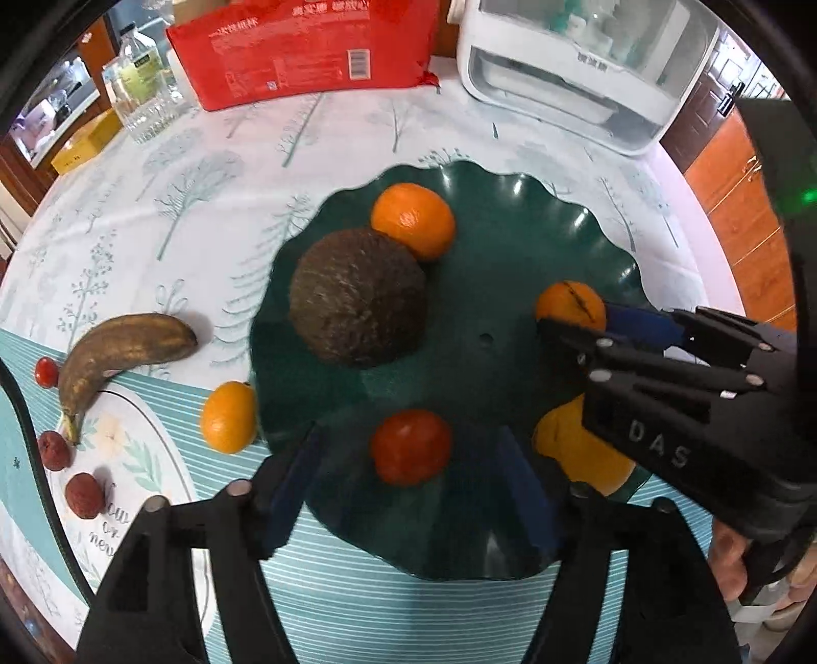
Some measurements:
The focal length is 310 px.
If the red tomato seen at (x=411, y=446) were moved slightly leftward in the frame, would it get farther from the small split-skinned orange seen at (x=571, y=302) in the image?
Yes
If you rotated the image a half turn, which side of the big yellow stickered fruit seen at (x=567, y=450) would the red tomato seen at (x=411, y=446) be on, left or right?
Right
Suppose the small split-skinned orange seen at (x=571, y=302) is to be moved into the brown avocado's column of the photo. Is the needed shift toward the left?
Yes
